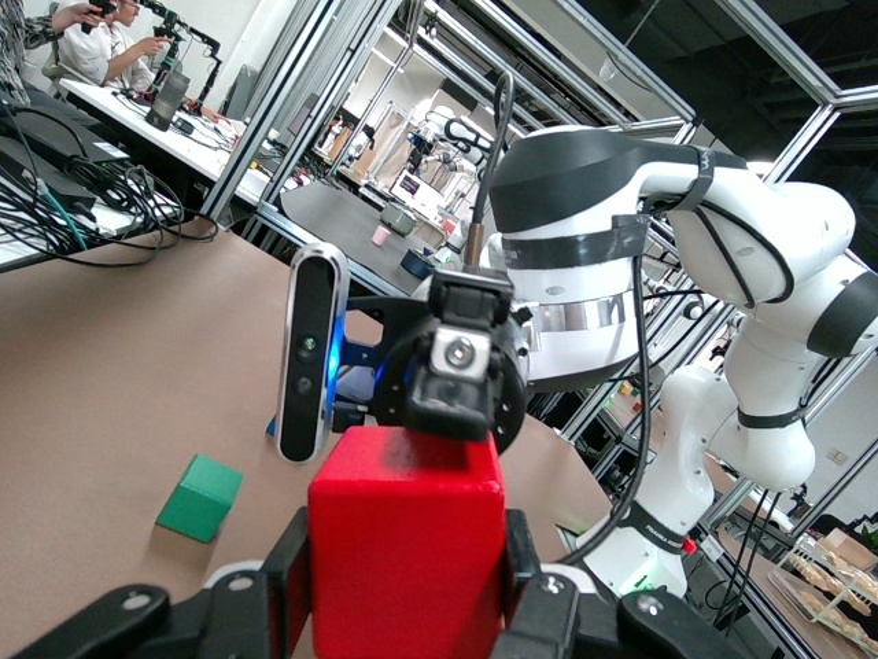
If the arm adds an item to the left end of the row formed by the red block seen at [406, 508] and the green cube seen at [196, 508], which one does it go next to, the green cube seen at [196, 508] or the red block seen at [406, 508]? Answer: The green cube.
Using a camera frame where z increases straight out from the lens, is the z value of the red block seen at [406, 508] larger than that of the green cube seen at [196, 508]? Answer: No.
If a depth cutoff kept only the closer of the red block seen at [406, 508] and the green cube seen at [196, 508], would the red block seen at [406, 508] be cut out? Answer: No.
If the image were wrongly displayed as its mirror image, which way would one look from the red block seen at [406, 508] to find the green cube seen at [196, 508], right or left? Answer: Right.
